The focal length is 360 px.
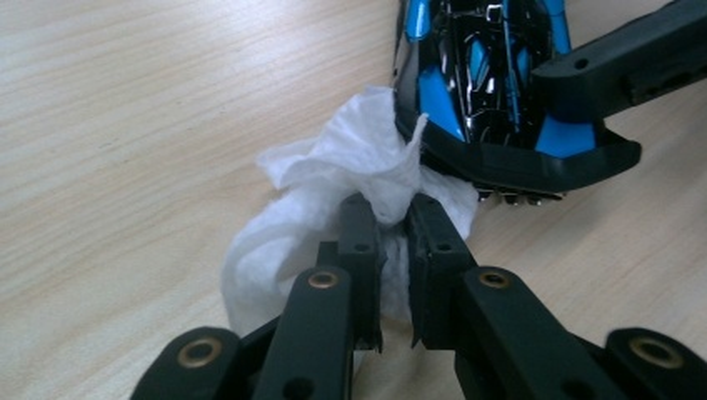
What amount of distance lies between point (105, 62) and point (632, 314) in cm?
21.1

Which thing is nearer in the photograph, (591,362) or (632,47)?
(591,362)

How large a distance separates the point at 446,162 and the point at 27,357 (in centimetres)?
12.1

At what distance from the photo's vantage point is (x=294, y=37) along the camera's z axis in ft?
0.523

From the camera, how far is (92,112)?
134 millimetres

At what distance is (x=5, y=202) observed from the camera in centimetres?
11.6

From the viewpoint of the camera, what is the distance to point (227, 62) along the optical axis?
15.0cm

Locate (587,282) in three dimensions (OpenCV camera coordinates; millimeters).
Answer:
(74, 26, 113)

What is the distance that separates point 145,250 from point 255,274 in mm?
45

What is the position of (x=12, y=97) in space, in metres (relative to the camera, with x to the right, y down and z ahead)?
(-0.129, -0.039, 0.136)

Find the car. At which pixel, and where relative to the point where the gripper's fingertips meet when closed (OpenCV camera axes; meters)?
(501, 92), offset (0.036, -0.041, -0.002)

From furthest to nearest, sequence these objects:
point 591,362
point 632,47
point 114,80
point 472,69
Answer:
point 114,80, point 472,69, point 632,47, point 591,362

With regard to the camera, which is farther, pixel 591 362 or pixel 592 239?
pixel 592 239

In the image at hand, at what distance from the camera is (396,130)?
88 mm

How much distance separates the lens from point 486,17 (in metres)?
0.119

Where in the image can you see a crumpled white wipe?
(350, 179)

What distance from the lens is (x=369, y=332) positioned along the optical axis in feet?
0.231

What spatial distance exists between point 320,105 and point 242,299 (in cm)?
8.2

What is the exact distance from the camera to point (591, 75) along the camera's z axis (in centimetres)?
9.0
